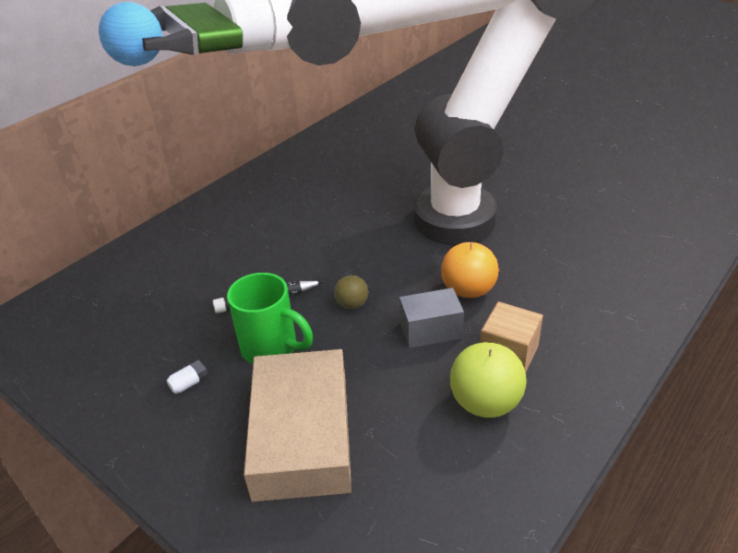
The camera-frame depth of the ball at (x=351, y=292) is 33 in.
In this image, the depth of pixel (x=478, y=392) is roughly 27 in.
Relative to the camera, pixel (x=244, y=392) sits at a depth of 30 in.
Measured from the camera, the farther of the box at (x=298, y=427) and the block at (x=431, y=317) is the block.
